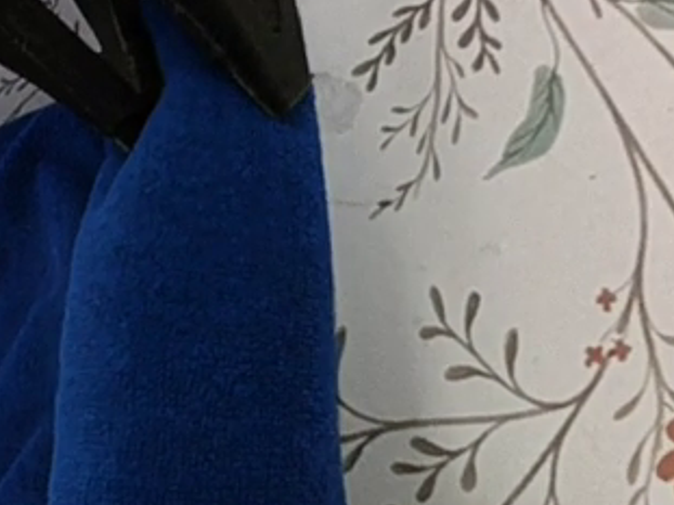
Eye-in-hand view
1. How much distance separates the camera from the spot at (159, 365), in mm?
119 millimetres
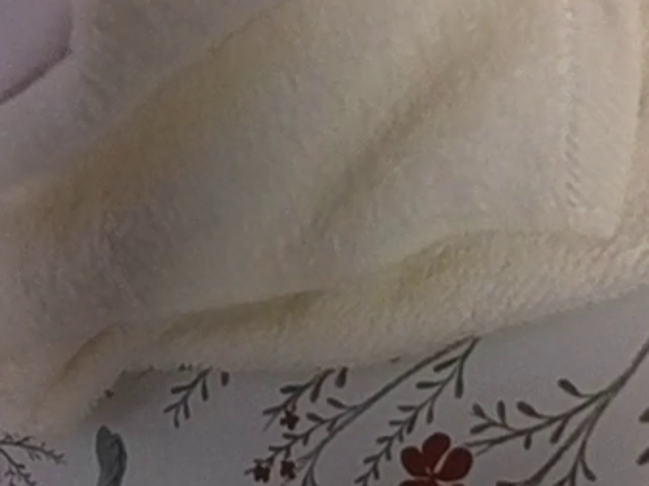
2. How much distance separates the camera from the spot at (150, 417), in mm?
157 millimetres
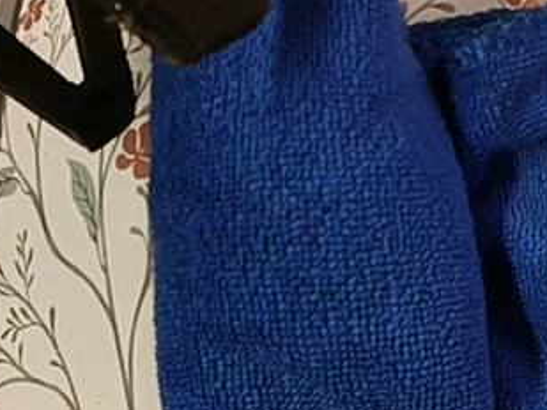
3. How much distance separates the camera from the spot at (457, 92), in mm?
108 millimetres
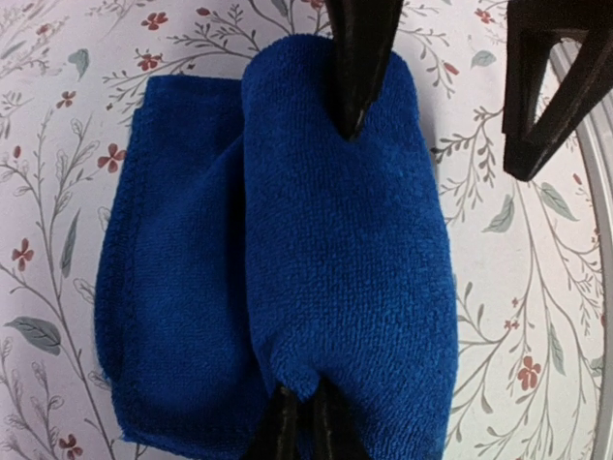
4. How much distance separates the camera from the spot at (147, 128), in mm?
122 millimetres
